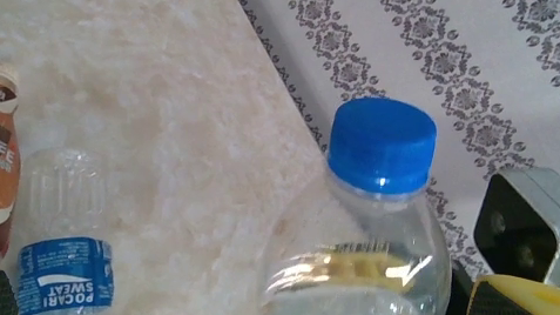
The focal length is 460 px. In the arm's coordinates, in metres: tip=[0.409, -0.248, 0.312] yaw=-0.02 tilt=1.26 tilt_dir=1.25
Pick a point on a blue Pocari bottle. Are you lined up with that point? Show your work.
Blue Pocari bottle: at (355, 289)
Where the gripper would land if lowered vertically: below the image
Offset right in the image ≈ 0.062 m
Offset up in the image ≈ 0.019 m
Image right, in the arm's axes = (cos(yaw), sin(yaw)) = (cos(-0.02), sin(-0.02)) = (1.000, -0.020)
Image up, in the arm's axes = (-sin(yaw), cos(yaw)) = (0.020, 1.000)
Move = offset right * image right + offset up * image up = 0.062 * (1.000, -0.020) + 0.019 * (0.020, 1.000) = (0.062, 0.018) m
Goal = tip + move = (0.409, -0.248) + (0.062, 0.018) = (0.471, -0.230) m
Distance to move = sqrt(0.062^2 + 0.018^2) = 0.065 m
Lined up (within 0.02 m)? 0.065 >= 0.02, so no
